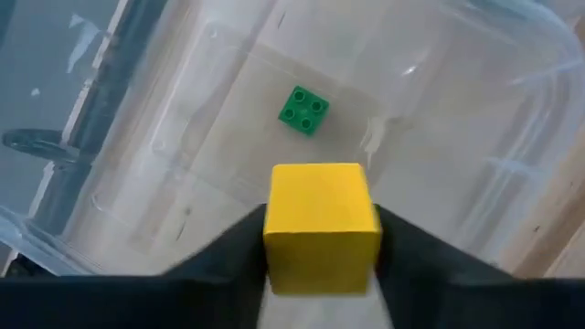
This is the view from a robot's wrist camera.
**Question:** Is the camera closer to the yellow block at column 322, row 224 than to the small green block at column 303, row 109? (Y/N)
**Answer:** Y.

